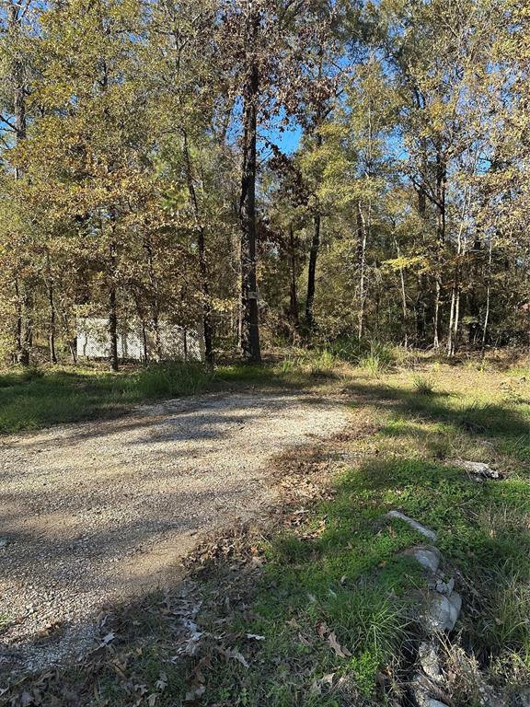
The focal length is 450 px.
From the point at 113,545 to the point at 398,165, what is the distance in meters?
11.2

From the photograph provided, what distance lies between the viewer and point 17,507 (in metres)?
2.86

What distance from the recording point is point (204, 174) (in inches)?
368

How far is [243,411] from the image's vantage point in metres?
5.35

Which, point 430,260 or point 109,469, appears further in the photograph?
point 430,260

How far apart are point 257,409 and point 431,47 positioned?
433 inches

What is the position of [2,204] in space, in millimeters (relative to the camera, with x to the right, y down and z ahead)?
(-4879, -2760, 8320)

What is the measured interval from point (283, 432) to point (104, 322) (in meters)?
4.98

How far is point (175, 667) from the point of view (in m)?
1.64

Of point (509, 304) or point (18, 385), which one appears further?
point (509, 304)

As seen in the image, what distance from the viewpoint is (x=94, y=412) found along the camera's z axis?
206 inches

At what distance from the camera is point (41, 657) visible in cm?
169

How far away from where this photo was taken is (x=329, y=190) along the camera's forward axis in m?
11.1

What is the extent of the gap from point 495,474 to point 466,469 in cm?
21

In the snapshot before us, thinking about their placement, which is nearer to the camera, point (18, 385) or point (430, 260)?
point (18, 385)

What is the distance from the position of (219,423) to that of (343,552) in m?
2.68

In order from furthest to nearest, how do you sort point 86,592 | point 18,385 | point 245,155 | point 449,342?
point 449,342
point 245,155
point 18,385
point 86,592

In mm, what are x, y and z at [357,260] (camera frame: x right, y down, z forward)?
(2800, -2827, 13562)

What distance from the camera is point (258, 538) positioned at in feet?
8.18

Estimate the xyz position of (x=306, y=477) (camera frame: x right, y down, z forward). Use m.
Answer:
(0.31, 0.93, 3.37)

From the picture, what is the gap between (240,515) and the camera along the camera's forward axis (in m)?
2.76

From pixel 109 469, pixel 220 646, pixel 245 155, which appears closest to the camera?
pixel 220 646

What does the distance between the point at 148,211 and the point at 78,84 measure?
90.7 inches
